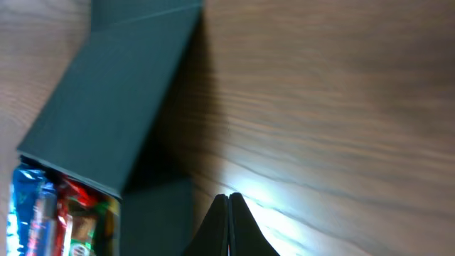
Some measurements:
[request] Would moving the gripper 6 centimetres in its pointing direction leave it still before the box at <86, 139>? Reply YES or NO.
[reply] YES
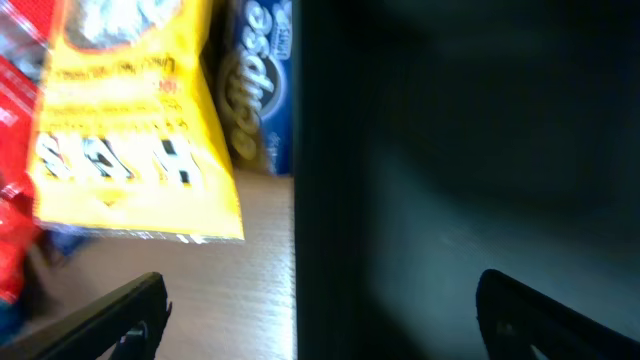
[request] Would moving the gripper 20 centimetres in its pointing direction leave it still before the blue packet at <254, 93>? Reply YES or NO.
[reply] NO
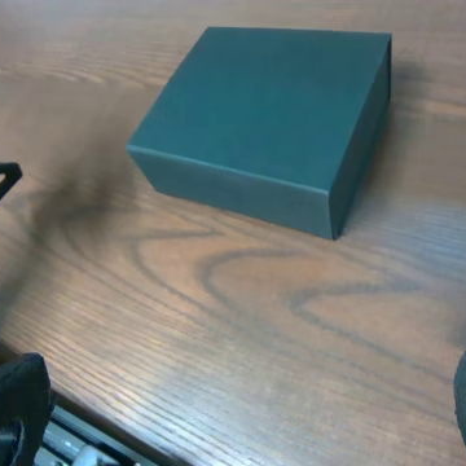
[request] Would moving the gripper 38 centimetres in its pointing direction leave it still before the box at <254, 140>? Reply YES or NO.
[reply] NO
